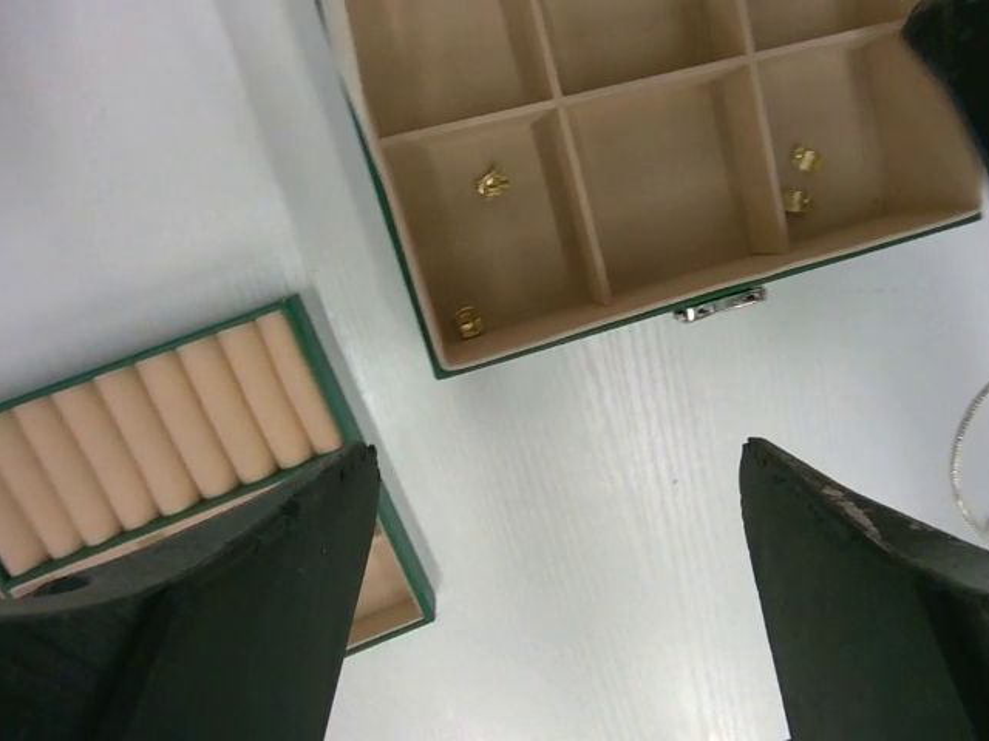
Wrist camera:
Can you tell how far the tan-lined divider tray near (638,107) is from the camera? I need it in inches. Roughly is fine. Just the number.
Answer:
11
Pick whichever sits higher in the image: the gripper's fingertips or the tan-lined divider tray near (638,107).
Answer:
the tan-lined divider tray near (638,107)
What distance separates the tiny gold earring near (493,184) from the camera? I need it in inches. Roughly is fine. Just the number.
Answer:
11
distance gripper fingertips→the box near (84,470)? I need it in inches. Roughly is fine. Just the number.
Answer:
9
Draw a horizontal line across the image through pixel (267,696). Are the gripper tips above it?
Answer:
yes
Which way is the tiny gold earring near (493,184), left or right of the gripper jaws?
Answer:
left
